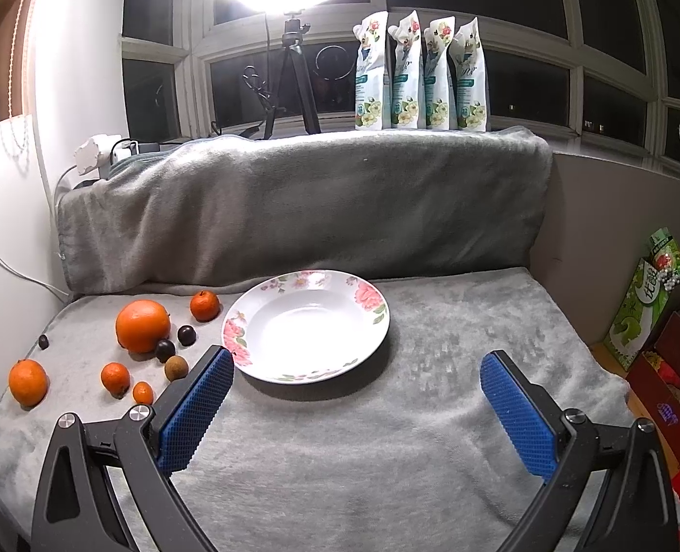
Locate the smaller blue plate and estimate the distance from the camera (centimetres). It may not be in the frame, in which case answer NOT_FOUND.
NOT_FOUND
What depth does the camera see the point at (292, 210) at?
36.1 centimeters
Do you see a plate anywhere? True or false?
True
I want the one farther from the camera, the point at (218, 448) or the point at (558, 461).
The point at (218, 448)
